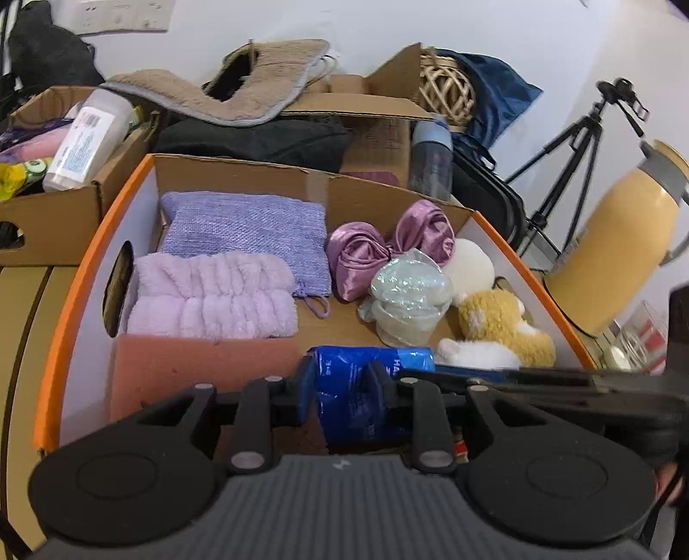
Is pixel (566,73) at less than 200cm from the camera?
[a] No [b] Yes
Answer: [b] Yes
Tell me by how much pixel (165,52) is farther from the camera than pixel (282,112).
[a] 35.8cm [b] 18.2cm
Answer: [b] 18.2cm
I'd like the distance from the camera to pixel (473,274).
[a] 16.4cm [b] 26.6cm
Answer: [b] 26.6cm
How much distance separates the camera from pixel (511,172)?
[a] 57.7cm [b] 104.9cm
Answer: [b] 104.9cm
What distance separates pixel (513,170) from the camera?
[a] 104.2cm [b] 166.2cm [c] 265.1cm [d] 65.4cm
Answer: [a] 104.2cm
Estimate the distance between the camera and pixel (302,207).
[a] 37.0cm [b] 25.9cm [c] 18.2cm
Answer: [b] 25.9cm
